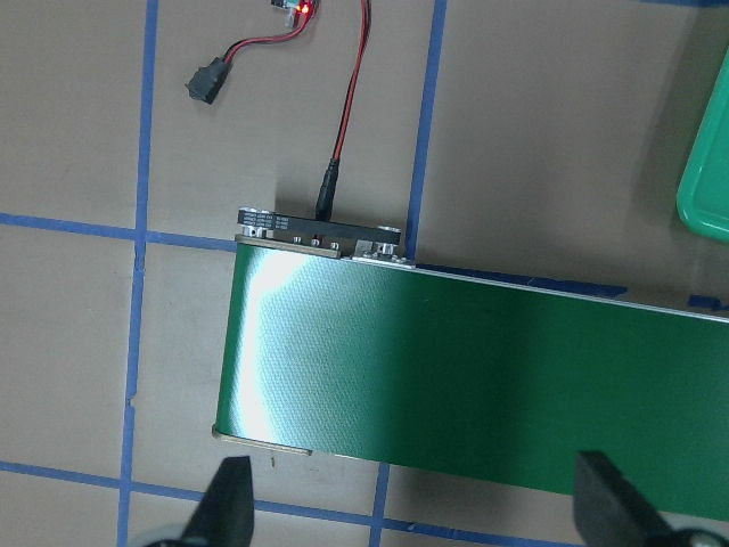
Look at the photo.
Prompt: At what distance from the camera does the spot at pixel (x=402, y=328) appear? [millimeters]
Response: Its depth is about 387 mm.

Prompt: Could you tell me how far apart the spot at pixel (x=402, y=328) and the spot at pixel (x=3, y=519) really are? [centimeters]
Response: roughly 45.0 cm

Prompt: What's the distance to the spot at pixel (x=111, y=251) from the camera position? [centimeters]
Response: Around 47.2 cm.

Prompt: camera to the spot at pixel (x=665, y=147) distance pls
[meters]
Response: I'd estimate 0.429 m.

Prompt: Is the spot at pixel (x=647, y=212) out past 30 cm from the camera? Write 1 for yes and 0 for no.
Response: 1

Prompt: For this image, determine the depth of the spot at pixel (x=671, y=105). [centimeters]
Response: The spot at pixel (x=671, y=105) sits about 42.4 cm away.

